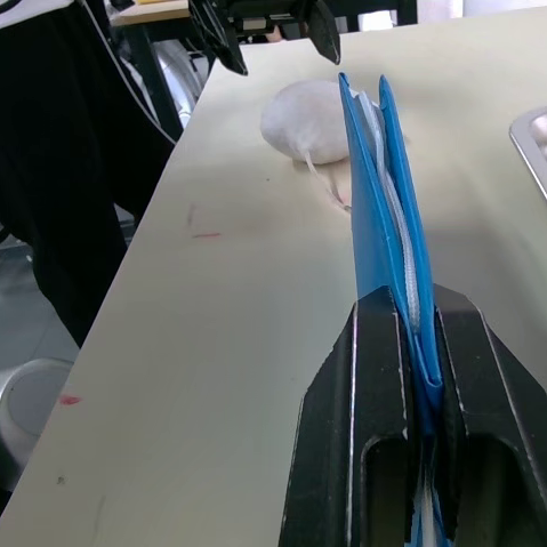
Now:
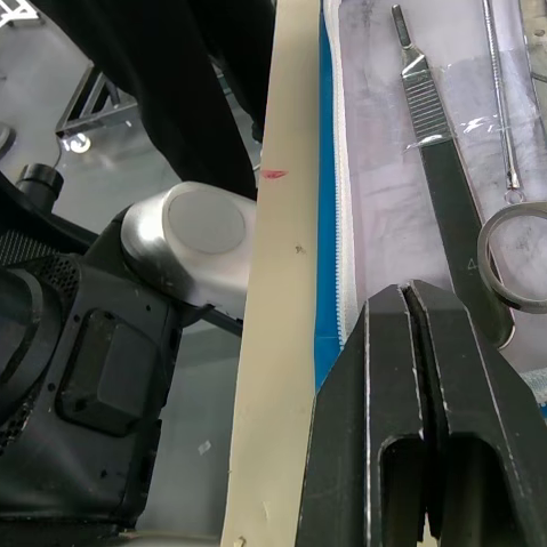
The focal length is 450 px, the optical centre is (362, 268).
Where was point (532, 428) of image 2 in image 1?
on the gripper
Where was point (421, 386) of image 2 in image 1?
on the gripper
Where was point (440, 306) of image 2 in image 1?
on the gripper
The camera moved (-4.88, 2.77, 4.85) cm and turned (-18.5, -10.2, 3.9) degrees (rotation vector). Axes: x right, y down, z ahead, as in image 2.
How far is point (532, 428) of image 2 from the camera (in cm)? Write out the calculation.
In image 1: it moves with the camera, so can't triangulate
Estimated depth ≈ 5.8 cm
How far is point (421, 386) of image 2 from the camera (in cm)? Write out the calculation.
In image 1: it moves with the camera, so can't triangulate
Estimated depth ≈ 6.2 cm
